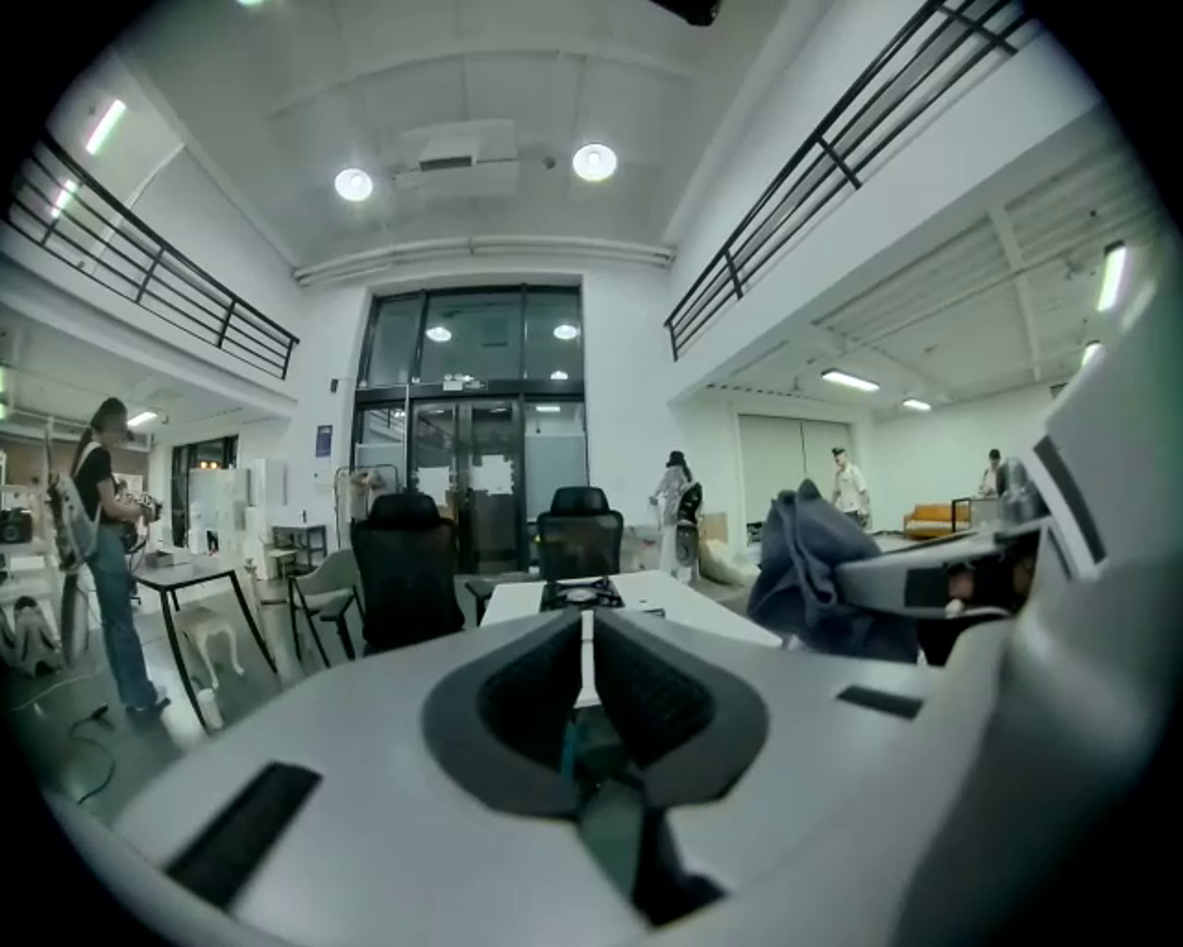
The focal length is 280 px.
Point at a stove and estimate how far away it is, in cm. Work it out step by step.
Position in the image: (597, 592)
Endpoints: (541, 596), (615, 592)
Size in pixels = sqrt((615 - 541)**2 + (596 - 592)**2) = 74 px
Real size ~ 20.6 cm
Distance = focal length * real size / size in pixels = 280 * 20.6 / 74 = 77.9 cm
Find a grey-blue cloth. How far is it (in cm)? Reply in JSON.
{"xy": [810, 537], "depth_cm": 15.4}
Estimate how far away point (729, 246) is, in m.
2.31
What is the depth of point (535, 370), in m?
3.89
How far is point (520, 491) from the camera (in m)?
3.71
